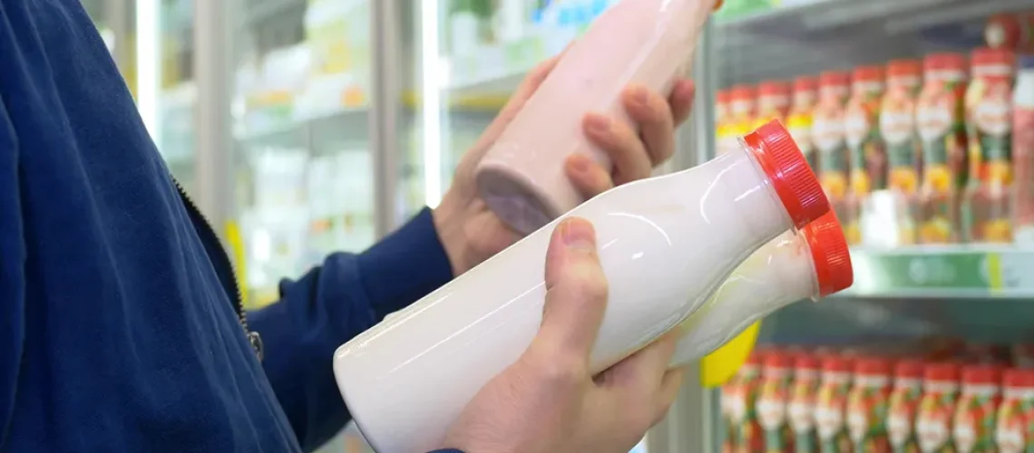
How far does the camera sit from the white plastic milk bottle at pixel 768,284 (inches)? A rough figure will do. 23 inches
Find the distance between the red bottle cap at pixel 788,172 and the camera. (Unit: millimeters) 540 millimeters
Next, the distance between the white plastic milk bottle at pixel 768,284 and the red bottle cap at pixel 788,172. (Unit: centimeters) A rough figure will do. 7 centimeters
